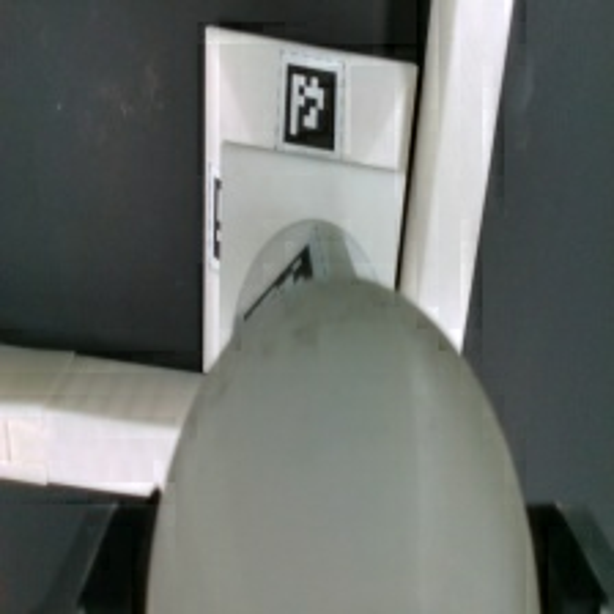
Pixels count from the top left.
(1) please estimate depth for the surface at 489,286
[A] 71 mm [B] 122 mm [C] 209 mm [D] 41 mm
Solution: [C]
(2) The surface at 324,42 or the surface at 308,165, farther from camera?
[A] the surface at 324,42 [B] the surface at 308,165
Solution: [A]
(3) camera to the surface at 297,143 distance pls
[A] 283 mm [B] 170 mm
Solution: [B]
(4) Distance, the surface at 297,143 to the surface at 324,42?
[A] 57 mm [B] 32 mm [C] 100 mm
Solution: [B]
